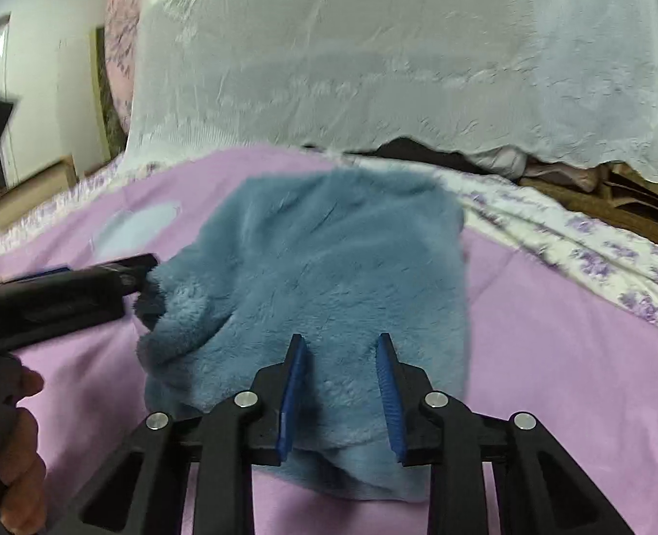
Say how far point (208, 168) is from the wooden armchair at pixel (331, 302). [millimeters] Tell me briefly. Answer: I don't see a wooden armchair.
